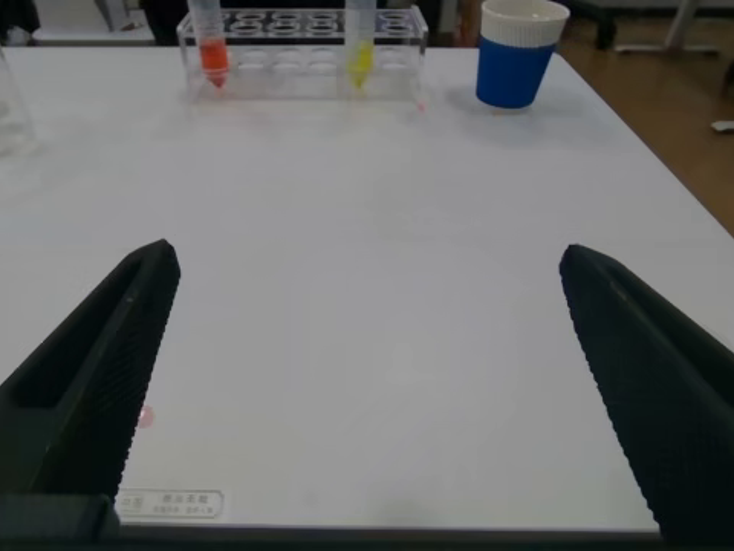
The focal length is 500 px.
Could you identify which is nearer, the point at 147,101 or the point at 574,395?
the point at 574,395

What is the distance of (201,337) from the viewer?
28.0 centimetres

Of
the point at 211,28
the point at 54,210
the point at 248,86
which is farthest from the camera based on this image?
the point at 248,86

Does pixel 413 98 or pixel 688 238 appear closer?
pixel 688 238

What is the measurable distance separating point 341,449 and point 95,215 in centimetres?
26.4

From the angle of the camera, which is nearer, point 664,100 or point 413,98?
point 413,98

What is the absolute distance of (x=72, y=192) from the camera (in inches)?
15.02

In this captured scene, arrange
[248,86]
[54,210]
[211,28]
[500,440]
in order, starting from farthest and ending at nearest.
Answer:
1. [248,86]
2. [211,28]
3. [54,210]
4. [500,440]

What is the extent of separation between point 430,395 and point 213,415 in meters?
0.11

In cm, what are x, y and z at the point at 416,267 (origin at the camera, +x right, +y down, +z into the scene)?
(3.2, -0.5, 33.4)

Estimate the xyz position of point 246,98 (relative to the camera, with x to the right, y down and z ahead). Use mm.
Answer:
(-127, -186, 516)

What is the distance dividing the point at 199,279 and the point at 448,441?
0.597ft

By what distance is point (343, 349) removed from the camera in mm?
279

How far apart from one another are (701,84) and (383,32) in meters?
2.58

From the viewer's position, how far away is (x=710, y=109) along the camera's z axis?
225.4 centimetres

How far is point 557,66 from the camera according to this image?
1.996 feet

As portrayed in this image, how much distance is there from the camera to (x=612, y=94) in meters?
2.35

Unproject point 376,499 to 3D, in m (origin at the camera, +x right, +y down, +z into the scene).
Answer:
(0.004, 0.099, 0.217)

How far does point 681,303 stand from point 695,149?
6.654 feet

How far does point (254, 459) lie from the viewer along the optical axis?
0.23m

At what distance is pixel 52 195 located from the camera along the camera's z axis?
37.7 centimetres

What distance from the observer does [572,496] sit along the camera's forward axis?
22.5cm

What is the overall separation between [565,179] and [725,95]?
2.55 meters
